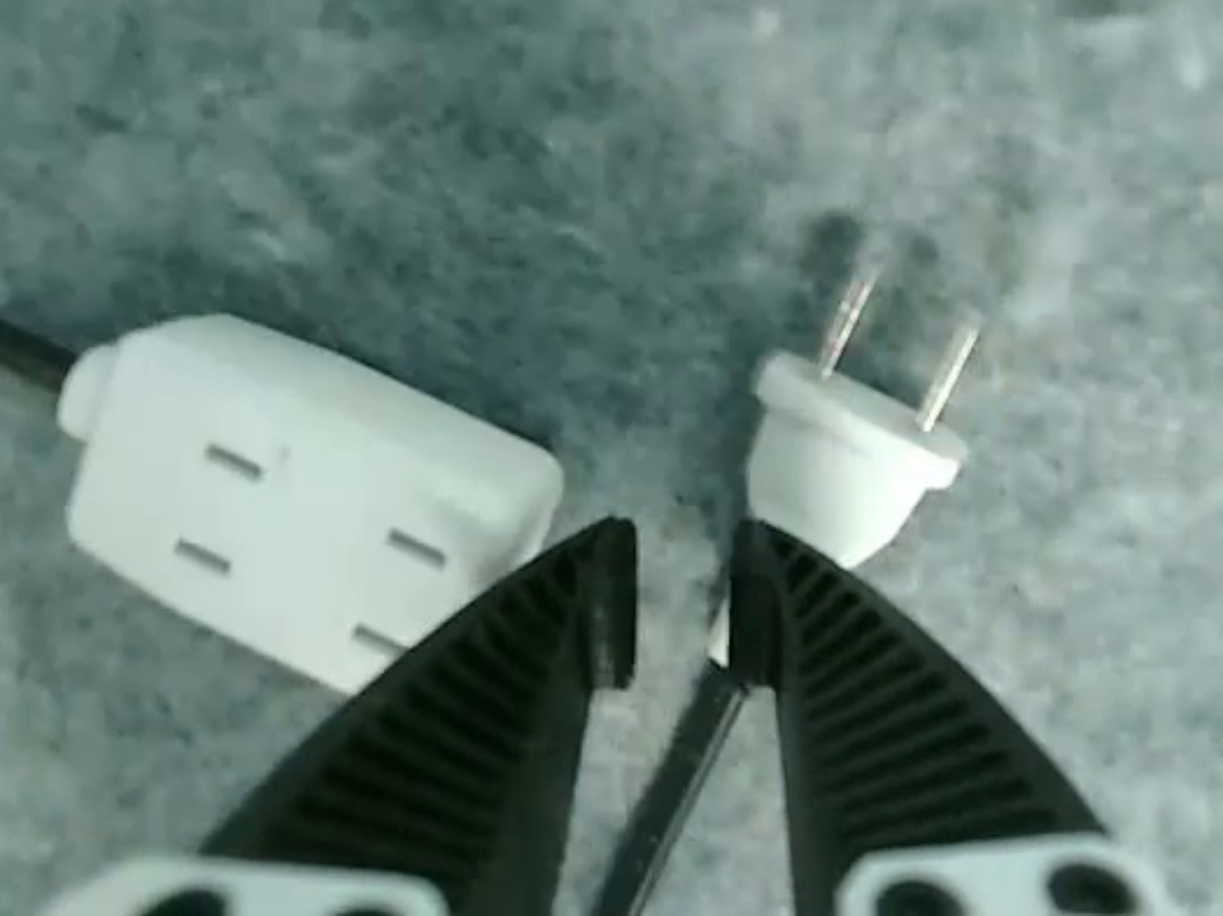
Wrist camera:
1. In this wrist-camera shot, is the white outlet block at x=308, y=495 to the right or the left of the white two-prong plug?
left
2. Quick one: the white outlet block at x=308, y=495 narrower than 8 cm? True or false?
true
